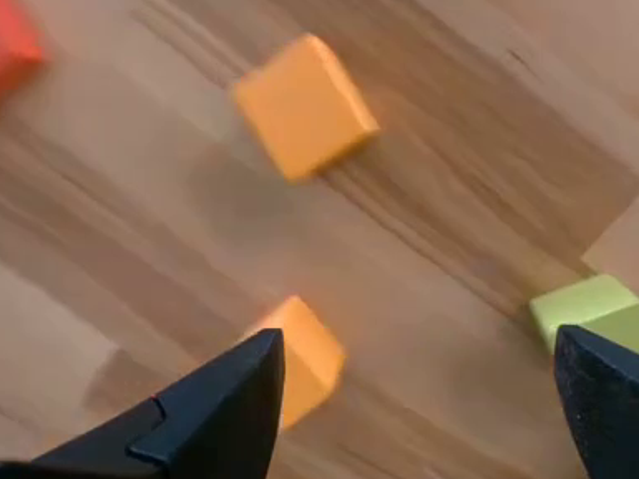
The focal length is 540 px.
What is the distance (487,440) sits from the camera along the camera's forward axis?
19.6 centimetres

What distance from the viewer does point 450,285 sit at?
0.609ft

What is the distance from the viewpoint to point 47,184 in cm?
20.5

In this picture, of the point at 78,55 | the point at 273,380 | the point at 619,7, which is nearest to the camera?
the point at 273,380

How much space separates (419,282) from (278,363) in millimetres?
97

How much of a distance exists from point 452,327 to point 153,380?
117 mm

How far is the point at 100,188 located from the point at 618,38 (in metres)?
0.18

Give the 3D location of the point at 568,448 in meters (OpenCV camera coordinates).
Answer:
(0.093, 0.078, 0.190)

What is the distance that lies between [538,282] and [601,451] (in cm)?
10.4

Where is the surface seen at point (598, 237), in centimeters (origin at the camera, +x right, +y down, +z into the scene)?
(9.4, -0.1, 17.3)

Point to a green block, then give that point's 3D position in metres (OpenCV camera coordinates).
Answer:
[599, 317], at (0.081, 0.023, 0.148)

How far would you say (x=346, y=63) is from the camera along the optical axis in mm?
177

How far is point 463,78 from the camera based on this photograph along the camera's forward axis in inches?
6.72

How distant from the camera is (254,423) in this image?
0.09 metres

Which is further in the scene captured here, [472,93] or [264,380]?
[472,93]

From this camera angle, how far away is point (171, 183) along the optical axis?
196 mm

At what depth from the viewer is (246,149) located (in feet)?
0.62

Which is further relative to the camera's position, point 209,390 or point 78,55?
point 78,55
